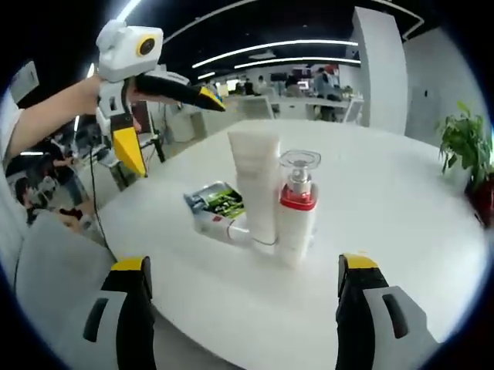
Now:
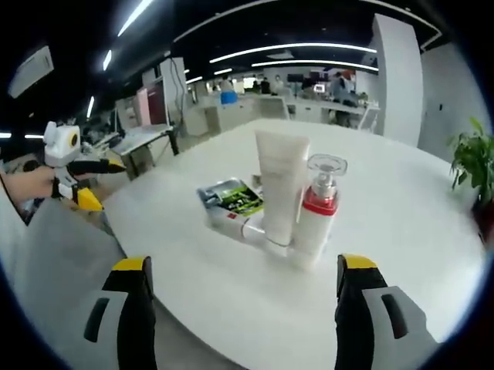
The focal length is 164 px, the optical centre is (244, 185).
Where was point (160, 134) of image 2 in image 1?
[145, 143]
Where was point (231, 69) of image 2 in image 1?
[214, 73]
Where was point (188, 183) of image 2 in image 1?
[175, 190]
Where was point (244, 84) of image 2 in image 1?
[227, 87]
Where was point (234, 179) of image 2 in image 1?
[219, 183]
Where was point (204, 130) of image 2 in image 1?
[190, 136]
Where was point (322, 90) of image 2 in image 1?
[305, 87]
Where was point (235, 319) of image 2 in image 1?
[228, 319]
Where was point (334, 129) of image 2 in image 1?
[318, 124]
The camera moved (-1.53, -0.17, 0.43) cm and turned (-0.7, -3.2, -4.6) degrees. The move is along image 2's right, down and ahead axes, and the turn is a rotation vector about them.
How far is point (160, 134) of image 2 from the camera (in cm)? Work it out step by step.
Same point in image 1: (145, 143)
Lens distortion: too large to triangulate
Depth by eye ~ 60.6 cm
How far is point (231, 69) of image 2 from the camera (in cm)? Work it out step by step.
Same point in image 1: (214, 73)
Lens distortion: too large to triangulate
Depth by eye ~ 432.1 cm
